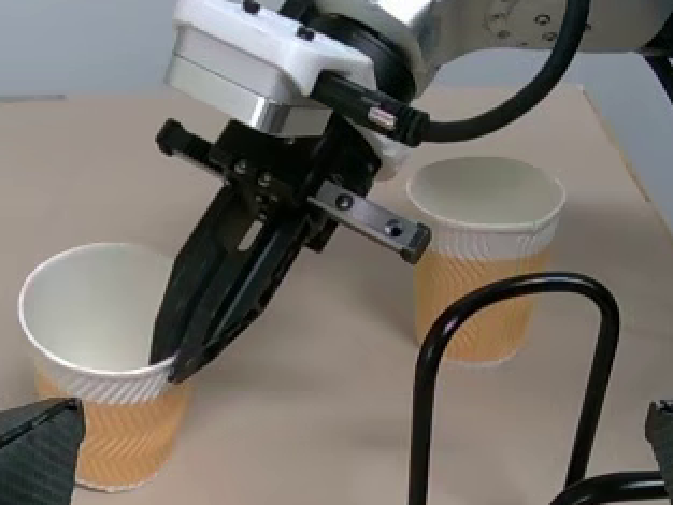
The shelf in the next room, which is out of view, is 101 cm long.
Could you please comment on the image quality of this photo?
The photo is evenly lit but a little soft, with fine details slightly blurred.
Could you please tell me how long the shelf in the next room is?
The shelf in the next room is 101 cm long.
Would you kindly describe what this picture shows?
A robot arm with a black gripper has its fingers at the rim of one of two white and orange-tan ribbed paper cups on a beige table, with a bent dark rod in the foreground.
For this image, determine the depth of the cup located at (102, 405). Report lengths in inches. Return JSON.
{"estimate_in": 12.6}
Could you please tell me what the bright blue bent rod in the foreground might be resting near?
The bent rod in the foreground is actually black, not bright blue, and it is near a paper cup.
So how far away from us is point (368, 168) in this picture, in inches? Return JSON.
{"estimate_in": 13.2}
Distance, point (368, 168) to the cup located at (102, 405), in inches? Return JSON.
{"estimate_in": 5.4}
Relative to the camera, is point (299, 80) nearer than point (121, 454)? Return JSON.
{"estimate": true}
